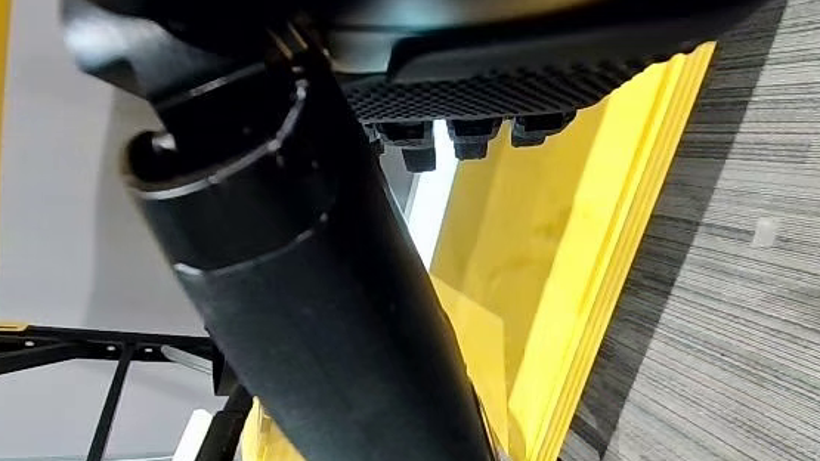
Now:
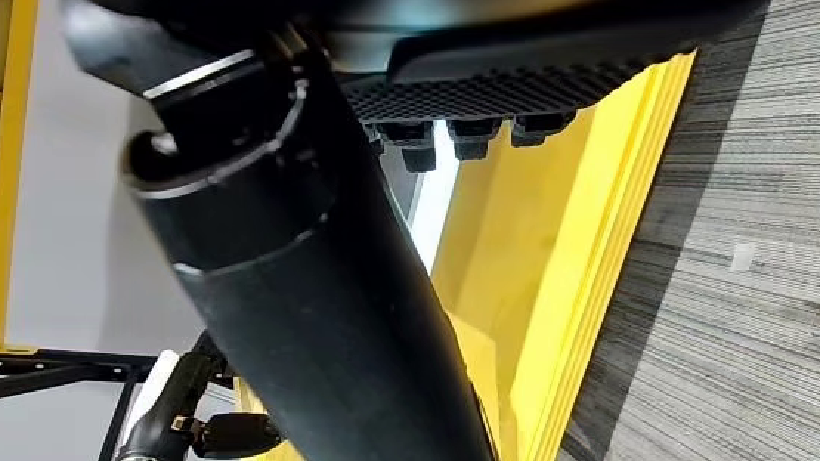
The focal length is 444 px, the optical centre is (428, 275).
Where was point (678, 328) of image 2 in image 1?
[694, 306]
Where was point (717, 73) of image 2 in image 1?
[743, 36]
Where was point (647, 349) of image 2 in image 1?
[660, 328]
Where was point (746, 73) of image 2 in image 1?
[775, 36]
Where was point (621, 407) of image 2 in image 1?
[630, 386]
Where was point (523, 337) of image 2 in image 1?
[533, 315]
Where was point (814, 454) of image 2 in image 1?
out of view
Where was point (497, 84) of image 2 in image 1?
on the gripper
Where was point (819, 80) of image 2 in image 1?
out of view
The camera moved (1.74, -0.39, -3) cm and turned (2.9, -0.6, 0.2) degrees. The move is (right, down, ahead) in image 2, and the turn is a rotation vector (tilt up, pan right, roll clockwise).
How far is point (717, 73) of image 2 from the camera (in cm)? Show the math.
Same point in image 1: (743, 36)
Lens distortion: small
Without the rotation = (743, 36) rotated by (-2.9, 0.6, -0.2) degrees = (741, 62)
Disparity in x = 741 - 717 = 24 px
Pixels from centre = 741 - 428 = 313 px
Depth = (focal length · move right - pixels from centre · move ahead) / disparity = (444 · 1.74 - 313 · (-3)) / 24 = (772.56 - (-939)) / 24 = 1711.56 / 24 = 71.3 cm
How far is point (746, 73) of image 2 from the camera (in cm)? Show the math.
Same point in image 1: (775, 36)
Lens distortion: small
Without the rotation = (775, 36) rotated by (-2.9, 0.6, -0.2) degrees = (773, 61)
Disparity in x = 773 - 746 = 27 px
Pixels from centre = 773 - 428 = 345 px
Depth = (focal length · move right - pixels from centre · move ahead) / disparity = (444 · 1.74 - 345 · (-3)) / 27 = (772.56 - (-1035)) / 27 = 1807.56 / 27 = 66.9 cm
